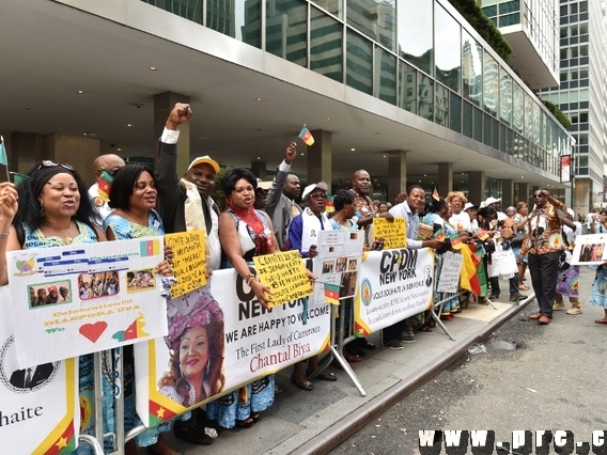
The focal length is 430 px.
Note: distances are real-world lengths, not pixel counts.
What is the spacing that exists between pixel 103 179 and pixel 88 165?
45.7 feet

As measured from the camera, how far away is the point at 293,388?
13.3 feet

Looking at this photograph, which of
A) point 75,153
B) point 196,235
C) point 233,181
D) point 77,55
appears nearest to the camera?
point 196,235

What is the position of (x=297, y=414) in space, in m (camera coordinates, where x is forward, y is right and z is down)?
(3.51, -0.05, 1.52)

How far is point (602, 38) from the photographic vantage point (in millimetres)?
76132

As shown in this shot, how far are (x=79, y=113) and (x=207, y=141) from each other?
5.25 metres

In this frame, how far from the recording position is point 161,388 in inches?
103

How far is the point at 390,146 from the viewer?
17.3 m

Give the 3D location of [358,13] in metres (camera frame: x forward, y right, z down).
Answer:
(11.71, 1.47, -5.75)

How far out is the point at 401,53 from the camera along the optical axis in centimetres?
1375

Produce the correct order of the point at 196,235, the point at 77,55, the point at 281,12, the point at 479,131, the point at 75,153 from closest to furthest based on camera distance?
the point at 196,235 → the point at 77,55 → the point at 281,12 → the point at 75,153 → the point at 479,131

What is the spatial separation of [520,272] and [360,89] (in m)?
6.04

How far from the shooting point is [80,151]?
49.8 ft

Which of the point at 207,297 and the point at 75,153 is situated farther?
the point at 75,153

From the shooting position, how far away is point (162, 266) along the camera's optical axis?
8.03 ft

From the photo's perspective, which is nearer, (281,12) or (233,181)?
(233,181)

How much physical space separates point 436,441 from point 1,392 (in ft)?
9.41

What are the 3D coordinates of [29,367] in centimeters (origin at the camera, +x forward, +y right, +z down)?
(204, -131, 67)

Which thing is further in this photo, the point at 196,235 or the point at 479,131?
the point at 479,131

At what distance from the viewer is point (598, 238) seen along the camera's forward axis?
697cm

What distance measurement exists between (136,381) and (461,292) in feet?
19.5

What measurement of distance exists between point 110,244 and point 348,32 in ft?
35.3

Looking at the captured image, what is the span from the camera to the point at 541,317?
7.13 m
